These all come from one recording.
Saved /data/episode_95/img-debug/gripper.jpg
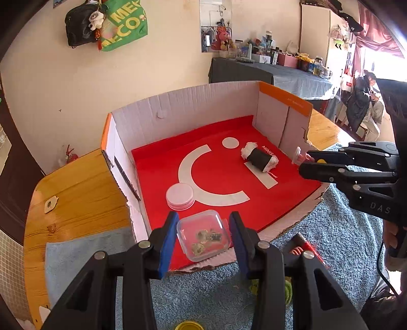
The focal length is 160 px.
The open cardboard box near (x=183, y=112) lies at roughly 0.248 m from the camera.
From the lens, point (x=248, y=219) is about 0.186 m away.
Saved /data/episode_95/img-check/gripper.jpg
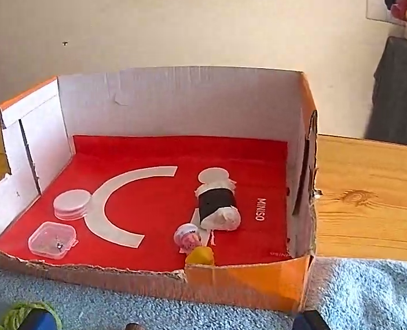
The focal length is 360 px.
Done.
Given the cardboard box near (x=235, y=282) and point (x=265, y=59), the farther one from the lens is point (x=265, y=59).
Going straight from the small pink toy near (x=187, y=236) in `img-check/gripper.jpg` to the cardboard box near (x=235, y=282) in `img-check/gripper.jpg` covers 0.072 m.
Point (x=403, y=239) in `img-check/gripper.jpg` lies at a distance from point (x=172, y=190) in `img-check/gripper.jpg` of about 0.231 m.
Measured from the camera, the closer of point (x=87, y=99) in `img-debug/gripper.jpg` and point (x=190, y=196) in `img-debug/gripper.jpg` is point (x=190, y=196) in `img-debug/gripper.jpg`.
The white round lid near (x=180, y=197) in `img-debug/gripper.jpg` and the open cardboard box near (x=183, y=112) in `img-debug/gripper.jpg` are 0.143 m apart.
